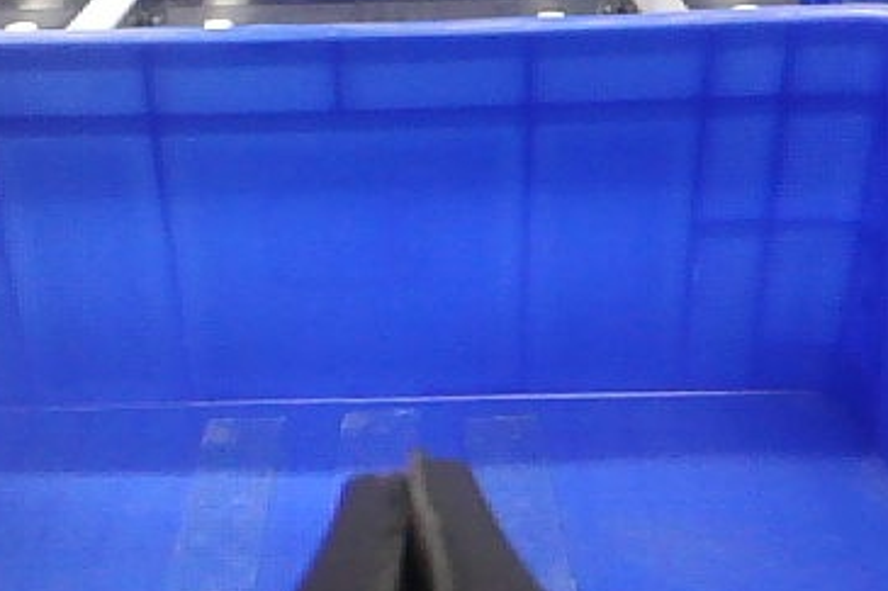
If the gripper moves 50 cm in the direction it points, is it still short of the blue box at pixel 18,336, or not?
No
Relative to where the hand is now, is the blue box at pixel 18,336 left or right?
Left
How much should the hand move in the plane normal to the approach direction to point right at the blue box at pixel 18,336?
Left by 14.7 cm; down by 13.2 cm
